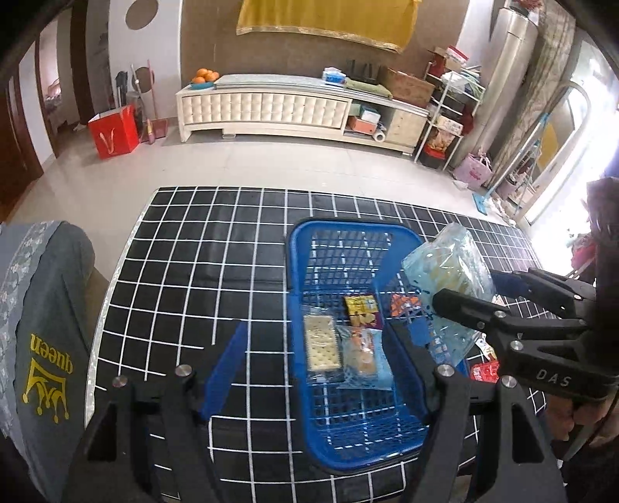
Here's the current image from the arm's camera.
### Which sits further from the lens, the surface at (503, 337) or the surface at (381, 190)?
the surface at (381, 190)

### Please tell me whether the surface at (406, 110) or the surface at (427, 166) is farther from the camera.
the surface at (427, 166)

### Which is farther from the spot the photo was taken from, the surface at (206, 428) or the surface at (164, 159)?
the surface at (164, 159)

### How far back from the lens is the surface at (231, 343)?
about 0.3ft

